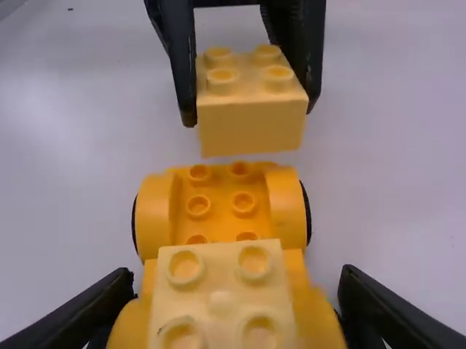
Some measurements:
[INFO] the studded yellow block @ (253, 99) along-axis offset from the gripper tips (millimeters): 13
[INFO] the small yellow block @ (222, 297) lateral offset from the jaws (millimeters; count left as positive): +3
[INFO] tool-frame up/down offset to the studded yellow block @ (253, 99) (millimeters; count down as positive): -57
